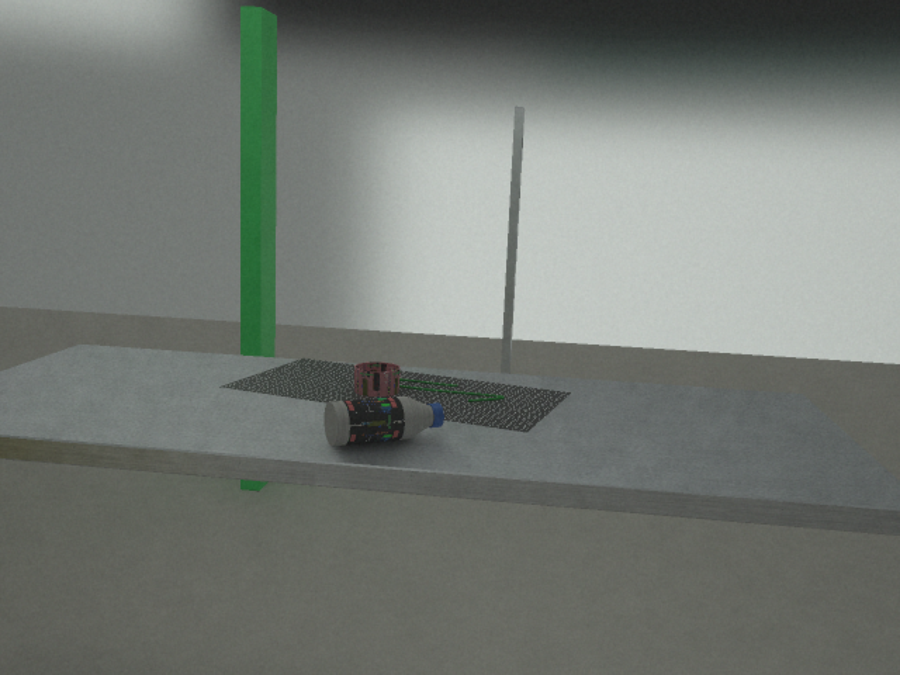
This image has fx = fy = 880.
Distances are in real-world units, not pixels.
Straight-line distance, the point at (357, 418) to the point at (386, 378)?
24.9 centimetres
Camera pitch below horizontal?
10°
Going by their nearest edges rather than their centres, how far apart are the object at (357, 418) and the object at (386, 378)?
17.5 centimetres
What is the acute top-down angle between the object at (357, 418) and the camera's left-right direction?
25°
